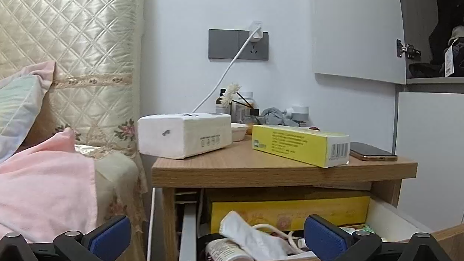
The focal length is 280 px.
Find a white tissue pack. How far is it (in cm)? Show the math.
Location: (185, 134)
Opposite edges: (184, 113), (186, 157)
Apparent size = √((186 - 184)² + (157 - 113)²) = 44 px
Real size ≈ 5.7 cm
Distance from the camera = focal length · real size / apparent size = 280 · 5.7 / 44 = 36.3 cm
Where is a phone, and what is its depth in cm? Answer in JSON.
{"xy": [372, 151], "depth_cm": 39.6}
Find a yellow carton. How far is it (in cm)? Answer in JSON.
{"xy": [302, 145], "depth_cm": 35.5}
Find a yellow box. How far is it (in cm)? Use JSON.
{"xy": [290, 210], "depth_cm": 38.1}
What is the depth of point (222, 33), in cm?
71.7
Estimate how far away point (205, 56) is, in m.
0.73
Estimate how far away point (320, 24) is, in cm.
72.0
